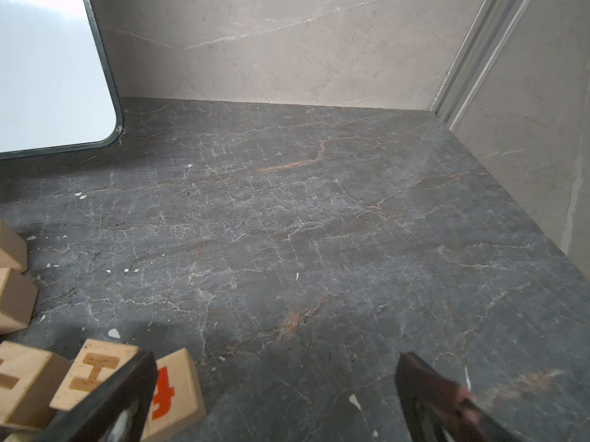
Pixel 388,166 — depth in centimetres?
Approx. 32 centimetres.
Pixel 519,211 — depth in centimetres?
Approx. 29 centimetres.
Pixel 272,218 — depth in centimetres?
Approx. 24 centimetres.
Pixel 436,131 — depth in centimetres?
Approx. 39 centimetres.
